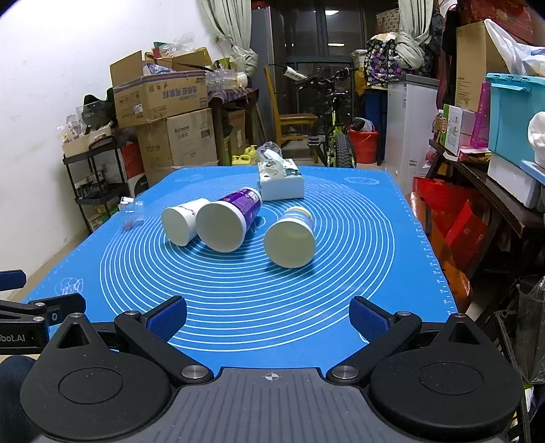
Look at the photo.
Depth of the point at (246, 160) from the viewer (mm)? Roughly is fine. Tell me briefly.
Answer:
It's about 1709 millimetres away.
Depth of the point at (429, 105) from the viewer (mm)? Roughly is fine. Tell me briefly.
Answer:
It's about 1111 millimetres away.
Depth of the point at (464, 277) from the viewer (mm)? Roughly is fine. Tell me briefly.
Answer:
It's about 619 millimetres away.
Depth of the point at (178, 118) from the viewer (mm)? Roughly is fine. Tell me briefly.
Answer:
It's about 1075 millimetres away.
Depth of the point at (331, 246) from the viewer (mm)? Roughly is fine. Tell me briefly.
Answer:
It's about 376 millimetres away.
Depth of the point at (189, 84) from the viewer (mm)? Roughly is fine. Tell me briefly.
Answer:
It's about 1081 millimetres away.
